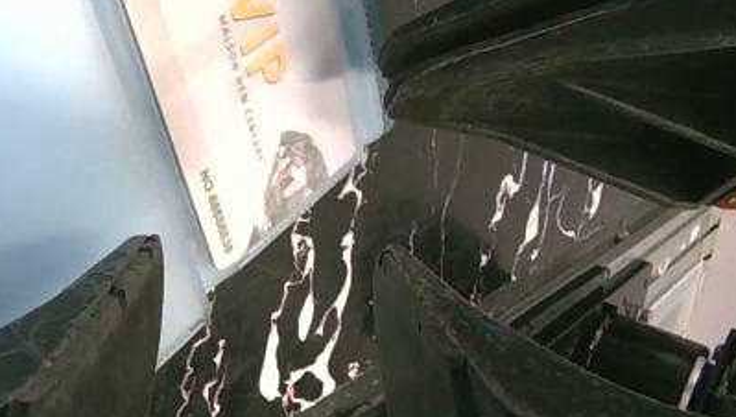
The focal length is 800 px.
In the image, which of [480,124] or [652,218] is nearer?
[480,124]

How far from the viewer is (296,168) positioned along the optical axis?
0.201 meters

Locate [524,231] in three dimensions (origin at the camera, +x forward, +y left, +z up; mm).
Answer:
(374, -70, -10)

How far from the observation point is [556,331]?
44.4 centimetres

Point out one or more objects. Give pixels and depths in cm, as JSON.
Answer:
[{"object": "credit cards", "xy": [257, 65], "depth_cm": 17.8}]

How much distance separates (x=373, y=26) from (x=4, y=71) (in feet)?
0.356

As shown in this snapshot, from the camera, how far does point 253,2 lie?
0.561 feet

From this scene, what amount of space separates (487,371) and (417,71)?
0.105m

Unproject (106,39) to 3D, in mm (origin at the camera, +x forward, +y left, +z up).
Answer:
(142, 49, 31)

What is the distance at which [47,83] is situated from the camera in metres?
0.135

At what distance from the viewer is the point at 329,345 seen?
26.2 centimetres

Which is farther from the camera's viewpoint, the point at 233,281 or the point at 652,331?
the point at 652,331

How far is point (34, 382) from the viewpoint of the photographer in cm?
8.0

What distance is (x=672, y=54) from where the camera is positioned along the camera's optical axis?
163 mm

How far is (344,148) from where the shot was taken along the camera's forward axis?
0.708 ft

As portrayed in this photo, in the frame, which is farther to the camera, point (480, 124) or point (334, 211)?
point (334, 211)

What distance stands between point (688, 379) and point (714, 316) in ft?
1.054
